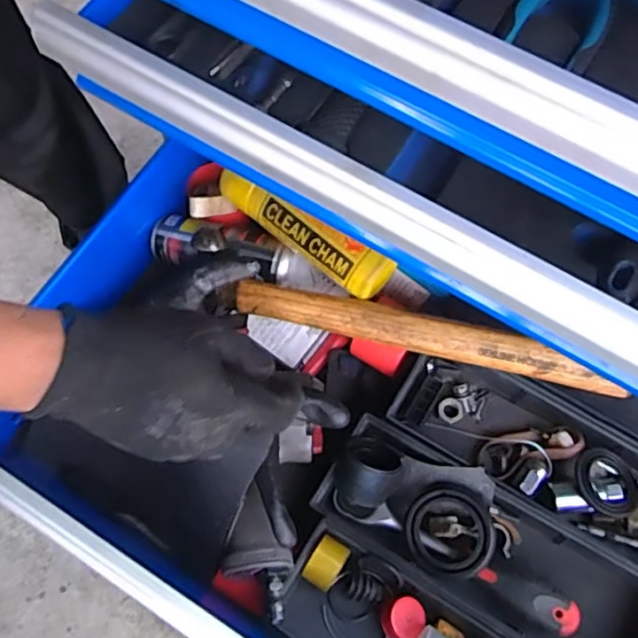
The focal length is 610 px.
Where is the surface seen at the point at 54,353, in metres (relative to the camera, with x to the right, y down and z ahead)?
(-0.135, 0.017, 0.314)

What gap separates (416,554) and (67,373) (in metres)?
0.319

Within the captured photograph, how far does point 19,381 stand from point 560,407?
42.8 cm

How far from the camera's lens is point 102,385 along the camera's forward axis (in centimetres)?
32.7

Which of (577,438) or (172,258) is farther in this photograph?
(172,258)

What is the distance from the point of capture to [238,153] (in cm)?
36.1

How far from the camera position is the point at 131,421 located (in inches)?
13.52

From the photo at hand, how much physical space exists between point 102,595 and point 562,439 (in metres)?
0.683

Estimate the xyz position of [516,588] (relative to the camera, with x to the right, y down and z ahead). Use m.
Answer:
(0.153, 0.209, 0.474)

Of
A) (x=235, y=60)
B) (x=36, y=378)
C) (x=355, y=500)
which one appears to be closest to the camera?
(x=36, y=378)

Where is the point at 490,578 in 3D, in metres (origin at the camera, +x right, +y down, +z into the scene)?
(0.135, 0.204, 0.482)

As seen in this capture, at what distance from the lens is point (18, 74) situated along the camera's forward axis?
23.41 inches

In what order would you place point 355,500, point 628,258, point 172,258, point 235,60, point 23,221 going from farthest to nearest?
point 23,221, point 172,258, point 355,500, point 235,60, point 628,258

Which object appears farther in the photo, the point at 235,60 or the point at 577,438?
the point at 577,438

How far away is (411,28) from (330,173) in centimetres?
8.8

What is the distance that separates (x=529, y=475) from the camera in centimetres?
52.1

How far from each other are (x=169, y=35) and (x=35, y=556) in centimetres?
77.8

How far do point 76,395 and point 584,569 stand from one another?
410 mm

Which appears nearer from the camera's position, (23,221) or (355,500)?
(355,500)

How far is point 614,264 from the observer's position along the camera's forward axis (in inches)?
13.83

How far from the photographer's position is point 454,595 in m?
0.490

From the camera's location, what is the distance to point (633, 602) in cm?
47.2

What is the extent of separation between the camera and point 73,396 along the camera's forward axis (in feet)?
1.071
